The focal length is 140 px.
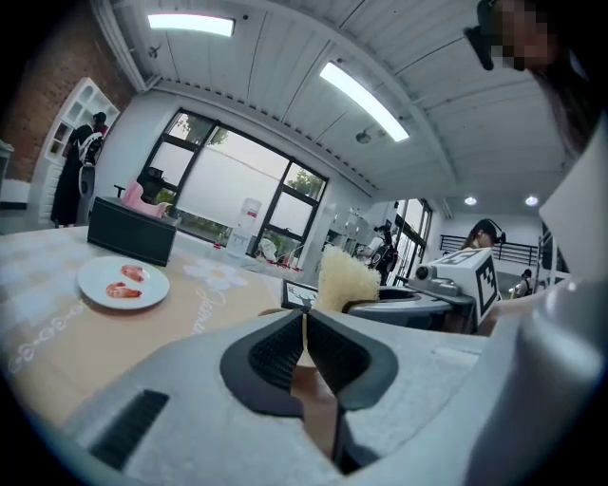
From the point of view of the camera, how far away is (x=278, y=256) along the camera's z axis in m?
2.899

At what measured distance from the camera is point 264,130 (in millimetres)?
2288

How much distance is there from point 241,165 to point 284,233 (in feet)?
5.344

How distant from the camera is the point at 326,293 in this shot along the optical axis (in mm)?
131

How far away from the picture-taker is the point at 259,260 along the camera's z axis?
2546 mm

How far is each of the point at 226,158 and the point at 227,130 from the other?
61.6 cm

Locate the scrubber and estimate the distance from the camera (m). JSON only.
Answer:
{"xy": [343, 280], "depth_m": 0.124}

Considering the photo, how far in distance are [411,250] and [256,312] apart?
6291 millimetres

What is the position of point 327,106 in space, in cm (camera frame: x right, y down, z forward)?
(34.0, -195.3, 166.1)

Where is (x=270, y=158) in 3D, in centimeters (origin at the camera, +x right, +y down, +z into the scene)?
(-70.4, -165.7, 271.4)

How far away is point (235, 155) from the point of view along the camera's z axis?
2.414 meters

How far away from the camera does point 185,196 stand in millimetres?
2146

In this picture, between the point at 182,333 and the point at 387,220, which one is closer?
the point at 182,333

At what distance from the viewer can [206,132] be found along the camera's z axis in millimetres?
2054

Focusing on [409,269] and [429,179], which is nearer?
[429,179]

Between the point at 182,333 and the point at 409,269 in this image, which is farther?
the point at 409,269

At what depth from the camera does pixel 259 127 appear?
224.5 cm

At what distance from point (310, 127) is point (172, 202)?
2.848 metres
